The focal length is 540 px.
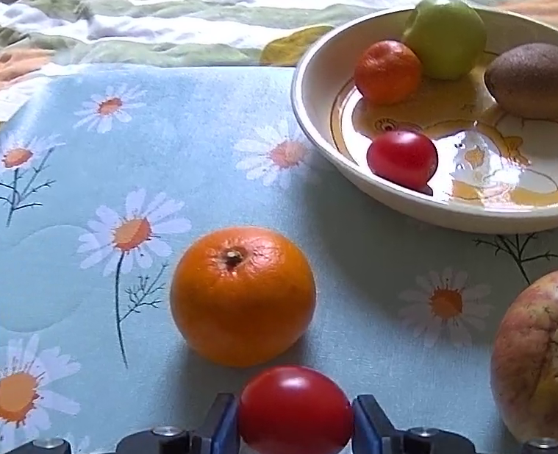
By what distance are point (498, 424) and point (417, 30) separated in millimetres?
223

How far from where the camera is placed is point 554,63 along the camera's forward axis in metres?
0.271

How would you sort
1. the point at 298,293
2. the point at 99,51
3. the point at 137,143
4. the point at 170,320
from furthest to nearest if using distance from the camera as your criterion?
the point at 99,51, the point at 137,143, the point at 170,320, the point at 298,293

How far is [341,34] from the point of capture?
0.324 metres

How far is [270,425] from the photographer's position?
12.7 cm

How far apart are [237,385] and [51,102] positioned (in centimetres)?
27.7

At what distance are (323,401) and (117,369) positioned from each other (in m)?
0.128

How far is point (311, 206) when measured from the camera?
0.275 meters

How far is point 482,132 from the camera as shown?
287mm

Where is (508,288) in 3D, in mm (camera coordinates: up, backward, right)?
(-26, -227, 101)

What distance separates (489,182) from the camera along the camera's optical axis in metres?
0.262

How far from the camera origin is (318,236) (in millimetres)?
261

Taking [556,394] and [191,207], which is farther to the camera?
[191,207]

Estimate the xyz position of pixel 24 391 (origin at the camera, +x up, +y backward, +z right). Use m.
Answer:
(-0.073, -0.223, -0.117)

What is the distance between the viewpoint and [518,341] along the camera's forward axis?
0.509 ft

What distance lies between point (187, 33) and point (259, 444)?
0.788 meters

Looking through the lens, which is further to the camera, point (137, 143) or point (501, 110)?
point (137, 143)

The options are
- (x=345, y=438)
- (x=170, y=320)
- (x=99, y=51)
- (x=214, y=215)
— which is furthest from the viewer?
(x=99, y=51)

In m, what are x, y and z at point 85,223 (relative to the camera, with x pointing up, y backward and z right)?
(0.003, -0.291, -0.107)

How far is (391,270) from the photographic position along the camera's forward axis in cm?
24.2

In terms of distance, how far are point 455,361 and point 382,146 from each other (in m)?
0.106

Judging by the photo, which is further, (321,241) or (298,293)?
(321,241)

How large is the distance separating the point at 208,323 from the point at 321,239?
81 millimetres
